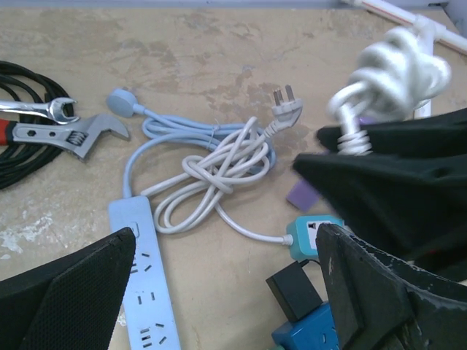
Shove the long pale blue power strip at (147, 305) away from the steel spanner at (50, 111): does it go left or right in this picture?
Right
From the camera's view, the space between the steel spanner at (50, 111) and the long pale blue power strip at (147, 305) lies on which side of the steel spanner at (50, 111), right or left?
Right
